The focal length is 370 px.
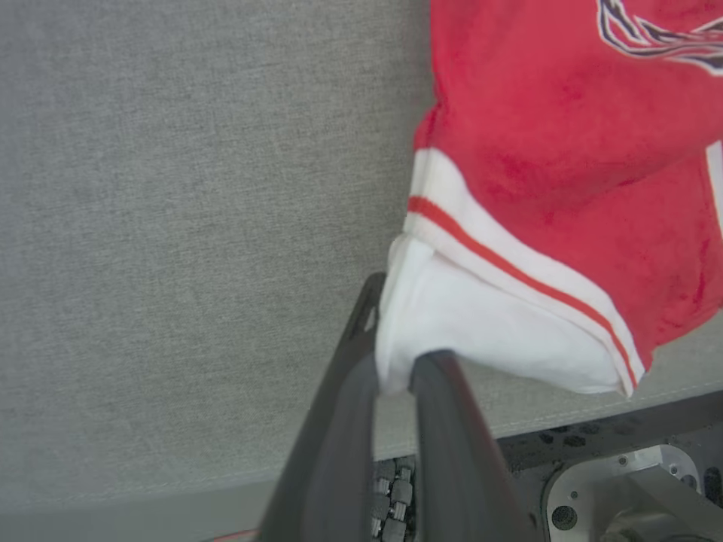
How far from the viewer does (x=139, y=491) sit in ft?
0.622

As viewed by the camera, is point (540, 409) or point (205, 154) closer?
point (205, 154)

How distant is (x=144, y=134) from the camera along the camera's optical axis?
0.156m

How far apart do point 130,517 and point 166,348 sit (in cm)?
10.4

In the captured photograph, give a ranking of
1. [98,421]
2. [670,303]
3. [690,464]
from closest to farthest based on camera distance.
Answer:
[670,303], [98,421], [690,464]

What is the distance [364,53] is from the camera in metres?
0.151

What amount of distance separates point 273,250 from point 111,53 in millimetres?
107

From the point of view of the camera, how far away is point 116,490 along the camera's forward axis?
7.45 inches

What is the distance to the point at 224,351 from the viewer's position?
0.558 feet

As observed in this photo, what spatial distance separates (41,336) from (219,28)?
0.513ft

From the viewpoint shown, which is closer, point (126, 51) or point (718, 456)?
point (126, 51)

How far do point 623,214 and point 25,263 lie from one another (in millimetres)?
255

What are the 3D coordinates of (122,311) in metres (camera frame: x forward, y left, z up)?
(0.166, 0.105, -0.018)

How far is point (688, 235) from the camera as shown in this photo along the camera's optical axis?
0.479ft

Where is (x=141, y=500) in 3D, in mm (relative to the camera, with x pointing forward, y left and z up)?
(192, 112, -118)

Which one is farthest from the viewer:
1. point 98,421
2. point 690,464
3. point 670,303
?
point 690,464

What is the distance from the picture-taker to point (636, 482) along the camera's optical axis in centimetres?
36.6

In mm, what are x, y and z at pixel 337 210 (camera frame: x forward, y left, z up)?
(159, 10, 26)

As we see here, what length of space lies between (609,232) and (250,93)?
157mm

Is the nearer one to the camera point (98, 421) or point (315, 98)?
point (315, 98)

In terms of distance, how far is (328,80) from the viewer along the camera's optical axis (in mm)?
152

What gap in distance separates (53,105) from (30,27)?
1.44 inches

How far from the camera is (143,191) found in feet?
0.521
